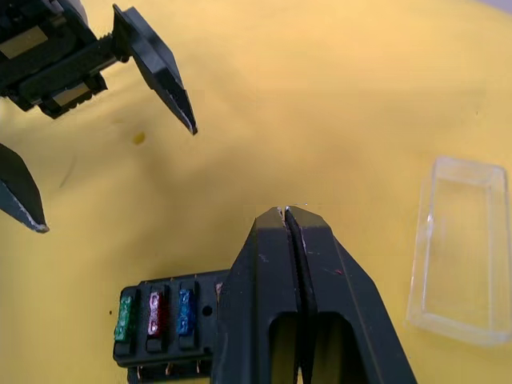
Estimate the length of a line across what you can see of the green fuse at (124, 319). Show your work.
Real size ≈ 2.0 cm
Endpoints: (121, 341), (129, 296)
Apparent size = √((129 − 121)² + (341 − 296)²) = 46 px
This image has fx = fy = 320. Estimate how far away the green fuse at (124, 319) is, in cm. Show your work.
Distance from the camera = focal length × real size ÷ apparent size = 320 × 2.0 ÷ 46 = 13.9 cm
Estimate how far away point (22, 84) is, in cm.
15.6
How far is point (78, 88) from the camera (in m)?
0.176
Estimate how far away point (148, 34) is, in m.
0.160
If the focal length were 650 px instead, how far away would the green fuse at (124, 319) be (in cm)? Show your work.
Distance from the camera = focal length × real size ÷ apparent size = 650 × 2.0 ÷ 46 = 28.3 cm
